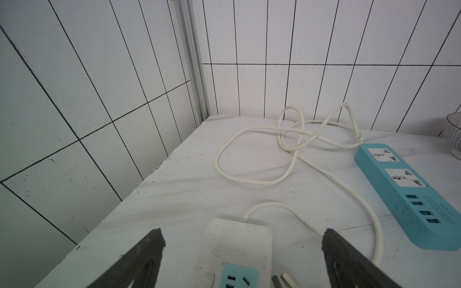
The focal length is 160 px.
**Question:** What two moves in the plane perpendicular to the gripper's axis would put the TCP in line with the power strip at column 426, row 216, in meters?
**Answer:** Move 0.211 m to the right and 0.061 m down.

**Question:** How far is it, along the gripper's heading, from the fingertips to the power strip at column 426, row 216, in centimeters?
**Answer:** 6.5 cm or so.

